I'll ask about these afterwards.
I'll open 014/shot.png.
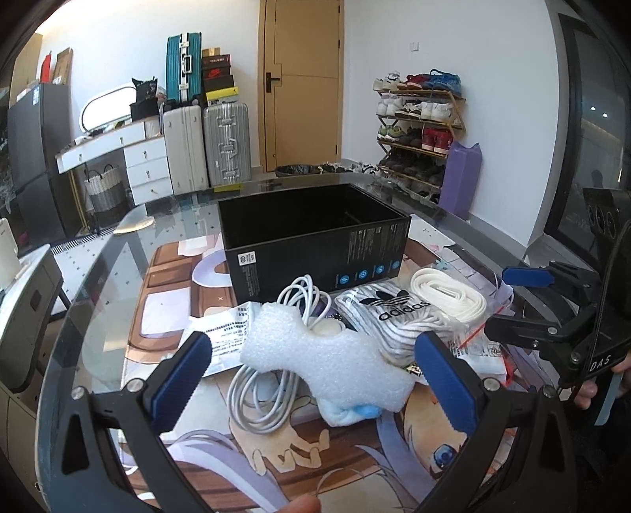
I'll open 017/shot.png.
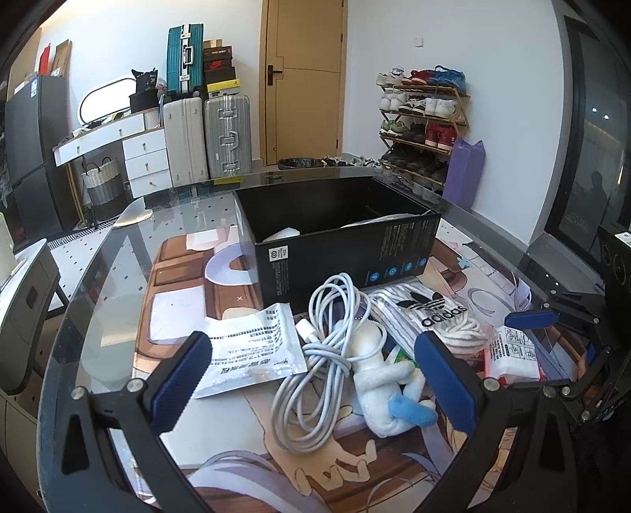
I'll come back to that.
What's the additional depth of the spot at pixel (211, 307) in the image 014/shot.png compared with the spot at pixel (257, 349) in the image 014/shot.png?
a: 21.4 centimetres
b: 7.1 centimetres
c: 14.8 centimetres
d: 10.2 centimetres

d

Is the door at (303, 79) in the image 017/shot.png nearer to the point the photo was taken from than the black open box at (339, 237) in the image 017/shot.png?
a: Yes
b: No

b

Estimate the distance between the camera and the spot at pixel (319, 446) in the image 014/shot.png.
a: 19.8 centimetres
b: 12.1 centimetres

b

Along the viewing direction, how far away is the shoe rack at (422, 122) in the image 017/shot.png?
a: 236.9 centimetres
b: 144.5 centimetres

b

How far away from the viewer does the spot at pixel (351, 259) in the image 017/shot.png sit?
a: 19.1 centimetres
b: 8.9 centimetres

a

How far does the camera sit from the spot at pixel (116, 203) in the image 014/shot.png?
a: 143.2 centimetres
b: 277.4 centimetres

a

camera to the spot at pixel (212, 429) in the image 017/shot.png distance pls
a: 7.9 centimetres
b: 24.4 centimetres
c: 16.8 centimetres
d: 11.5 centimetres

d

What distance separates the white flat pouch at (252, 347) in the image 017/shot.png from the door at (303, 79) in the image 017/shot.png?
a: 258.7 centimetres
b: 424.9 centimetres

a

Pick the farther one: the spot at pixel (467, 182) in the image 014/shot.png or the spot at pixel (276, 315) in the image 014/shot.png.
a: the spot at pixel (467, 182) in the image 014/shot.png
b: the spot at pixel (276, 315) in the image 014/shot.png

a

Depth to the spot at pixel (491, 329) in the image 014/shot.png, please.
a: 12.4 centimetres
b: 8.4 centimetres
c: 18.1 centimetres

a

